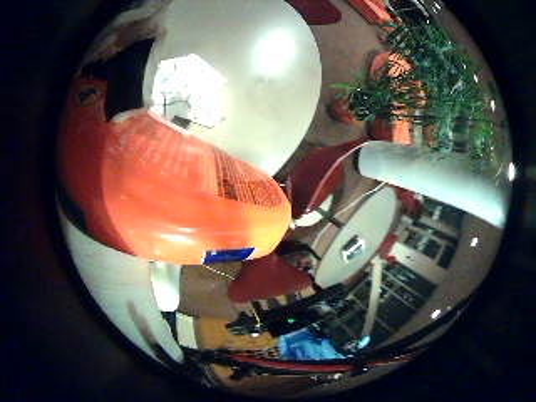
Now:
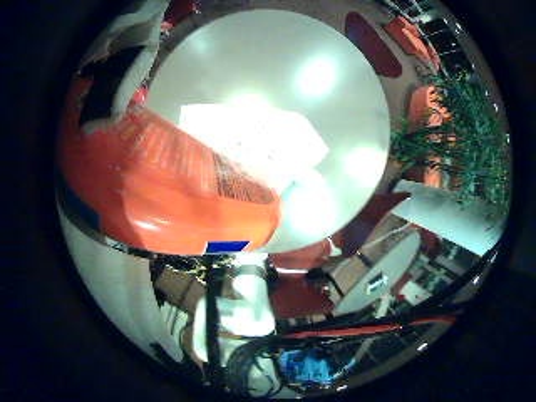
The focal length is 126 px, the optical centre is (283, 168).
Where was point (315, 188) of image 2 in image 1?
[218, 128]
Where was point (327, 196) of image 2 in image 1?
[236, 137]
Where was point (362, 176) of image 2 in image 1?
[283, 110]
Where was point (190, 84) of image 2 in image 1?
out of view
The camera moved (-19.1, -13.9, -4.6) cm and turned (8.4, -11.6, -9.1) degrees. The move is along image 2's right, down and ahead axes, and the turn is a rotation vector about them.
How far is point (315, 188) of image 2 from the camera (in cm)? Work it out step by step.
Match in image 1: (218, 128)
Lens distortion: too large to triangulate
Estimated depth ≈ 38.4 cm
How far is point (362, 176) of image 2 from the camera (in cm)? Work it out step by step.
Match in image 1: (283, 110)
Lens distortion: too large to triangulate
Estimated depth ≈ 41.1 cm
